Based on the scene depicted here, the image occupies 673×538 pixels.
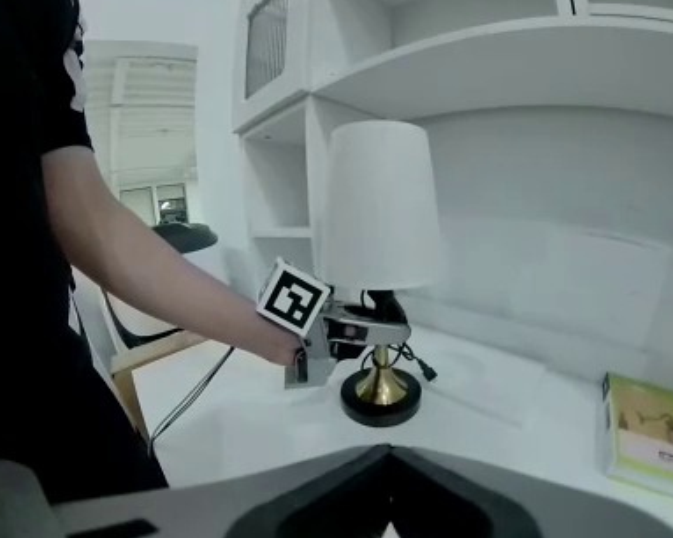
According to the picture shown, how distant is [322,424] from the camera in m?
0.364

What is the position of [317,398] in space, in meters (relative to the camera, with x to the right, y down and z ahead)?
(-0.040, 0.215, 0.423)

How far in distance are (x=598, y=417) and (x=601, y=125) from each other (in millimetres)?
516

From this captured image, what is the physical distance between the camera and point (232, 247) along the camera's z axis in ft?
4.522

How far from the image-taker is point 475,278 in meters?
0.531

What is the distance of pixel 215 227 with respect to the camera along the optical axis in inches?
59.86

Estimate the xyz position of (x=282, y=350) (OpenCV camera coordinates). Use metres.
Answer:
(-0.072, 0.101, 0.334)

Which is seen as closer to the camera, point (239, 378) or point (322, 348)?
point (322, 348)

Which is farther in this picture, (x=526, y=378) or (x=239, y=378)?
(x=239, y=378)

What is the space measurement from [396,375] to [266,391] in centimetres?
23.9

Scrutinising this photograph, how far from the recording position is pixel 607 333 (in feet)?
1.056

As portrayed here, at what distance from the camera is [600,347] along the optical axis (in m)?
0.323

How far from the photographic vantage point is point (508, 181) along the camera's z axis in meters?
0.455

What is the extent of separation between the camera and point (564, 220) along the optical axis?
38.0 cm

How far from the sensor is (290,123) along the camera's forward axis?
0.579 meters

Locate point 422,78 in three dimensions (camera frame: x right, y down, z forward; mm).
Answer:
(118, -310, 378)

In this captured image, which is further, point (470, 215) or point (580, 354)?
point (470, 215)

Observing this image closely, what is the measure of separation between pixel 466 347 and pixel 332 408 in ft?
1.028

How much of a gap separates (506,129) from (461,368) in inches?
19.27

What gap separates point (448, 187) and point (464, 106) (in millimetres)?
173

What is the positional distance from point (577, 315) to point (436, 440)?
0.369 m
